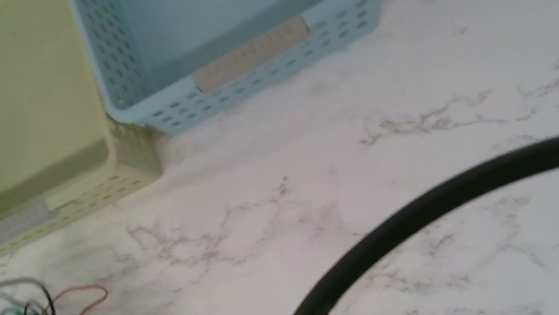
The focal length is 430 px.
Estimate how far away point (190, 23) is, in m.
0.383
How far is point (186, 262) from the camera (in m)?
0.355
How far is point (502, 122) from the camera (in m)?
0.300
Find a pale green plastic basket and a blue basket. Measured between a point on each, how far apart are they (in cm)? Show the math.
Pale green plastic basket: at (14, 148), depth ≈ 42.3 cm
Blue basket: at (203, 11), depth ≈ 38.1 cm
Difference in the image plane ≈ 22.5 cm
Depth difference = 42.3 − 38.1 = 4.2 cm
Distance = √(difference in the image plane² + depth difference²) = √(22.5² + 4.2²) = 22.9 cm
